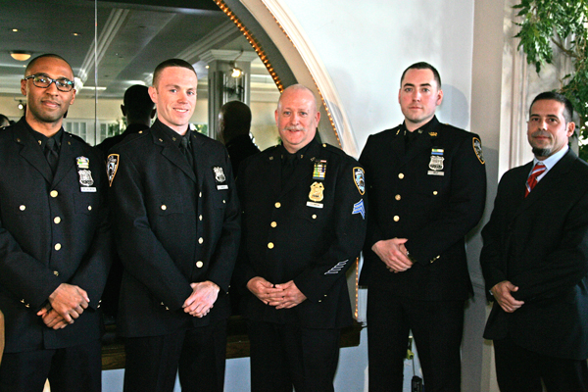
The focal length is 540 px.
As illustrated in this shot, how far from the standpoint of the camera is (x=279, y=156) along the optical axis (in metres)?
2.41

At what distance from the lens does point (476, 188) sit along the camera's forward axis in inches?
92.7

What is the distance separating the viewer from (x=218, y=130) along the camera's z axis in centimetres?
312

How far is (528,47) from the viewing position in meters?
2.56

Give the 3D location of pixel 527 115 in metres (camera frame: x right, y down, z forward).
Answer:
(1.21, -0.42, 2.81)

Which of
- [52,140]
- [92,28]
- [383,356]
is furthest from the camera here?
[92,28]

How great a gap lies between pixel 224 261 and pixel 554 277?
4.15ft

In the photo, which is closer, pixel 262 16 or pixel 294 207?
pixel 294 207

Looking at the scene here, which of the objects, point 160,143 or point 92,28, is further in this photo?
point 92,28

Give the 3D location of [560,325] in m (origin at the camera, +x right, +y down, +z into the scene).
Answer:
(1.01, 0.49, 2.06)

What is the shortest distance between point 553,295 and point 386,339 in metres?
0.73

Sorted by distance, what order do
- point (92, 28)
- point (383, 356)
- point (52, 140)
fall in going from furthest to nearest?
point (92, 28) → point (383, 356) → point (52, 140)

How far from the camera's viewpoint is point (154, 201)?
2.07 m

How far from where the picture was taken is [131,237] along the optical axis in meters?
1.99

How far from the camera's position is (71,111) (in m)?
2.77

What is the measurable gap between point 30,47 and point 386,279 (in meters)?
2.14

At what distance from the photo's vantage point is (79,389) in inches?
78.5

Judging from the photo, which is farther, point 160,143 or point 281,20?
point 281,20

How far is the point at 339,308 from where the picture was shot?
90.3 inches

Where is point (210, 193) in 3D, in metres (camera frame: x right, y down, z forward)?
(-0.34, -0.01, 2.19)

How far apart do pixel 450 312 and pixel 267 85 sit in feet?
5.22

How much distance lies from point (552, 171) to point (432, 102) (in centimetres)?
59

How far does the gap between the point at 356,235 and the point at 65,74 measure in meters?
1.31
